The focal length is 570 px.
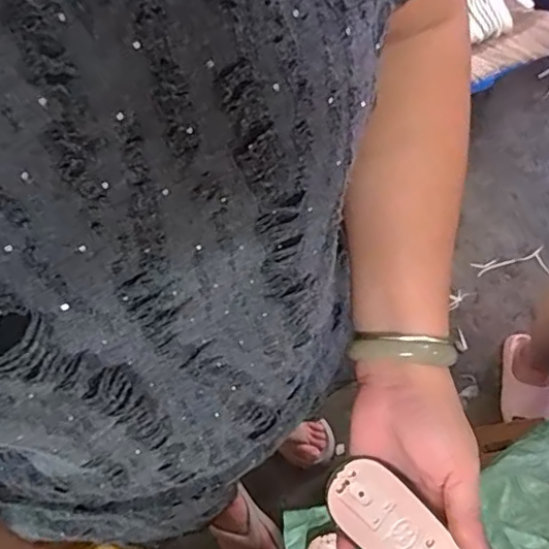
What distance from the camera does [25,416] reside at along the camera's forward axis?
19.9 cm

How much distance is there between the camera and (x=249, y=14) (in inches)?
6.56

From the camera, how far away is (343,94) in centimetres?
18.8

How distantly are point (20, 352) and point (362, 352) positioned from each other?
0.771 feet

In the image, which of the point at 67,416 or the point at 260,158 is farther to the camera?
the point at 67,416

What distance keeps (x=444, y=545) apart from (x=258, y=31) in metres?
0.301

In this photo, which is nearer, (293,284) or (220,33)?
(220,33)

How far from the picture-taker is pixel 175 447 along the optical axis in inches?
11.93

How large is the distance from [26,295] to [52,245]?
17mm

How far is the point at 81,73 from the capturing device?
0.522 feet

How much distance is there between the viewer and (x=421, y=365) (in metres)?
0.342

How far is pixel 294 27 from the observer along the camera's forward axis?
17.2cm

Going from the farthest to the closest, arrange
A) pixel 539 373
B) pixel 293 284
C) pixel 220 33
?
1. pixel 539 373
2. pixel 293 284
3. pixel 220 33

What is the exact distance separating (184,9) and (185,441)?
0.700 feet

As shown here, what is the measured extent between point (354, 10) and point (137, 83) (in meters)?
0.069

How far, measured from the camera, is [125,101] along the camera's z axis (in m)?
0.166

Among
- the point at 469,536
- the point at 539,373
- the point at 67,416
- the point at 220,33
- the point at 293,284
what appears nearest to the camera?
the point at 220,33

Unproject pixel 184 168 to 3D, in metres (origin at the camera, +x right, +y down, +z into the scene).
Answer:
(-0.026, -0.031, 0.180)

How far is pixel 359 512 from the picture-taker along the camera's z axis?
1.165 ft

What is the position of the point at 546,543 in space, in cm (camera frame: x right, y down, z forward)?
(26.3, 26.1, 51.2)

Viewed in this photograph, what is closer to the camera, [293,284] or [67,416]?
[67,416]

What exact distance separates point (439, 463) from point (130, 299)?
8.59 inches

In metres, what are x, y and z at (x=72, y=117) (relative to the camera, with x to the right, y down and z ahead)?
(-0.052, -0.040, 0.161)
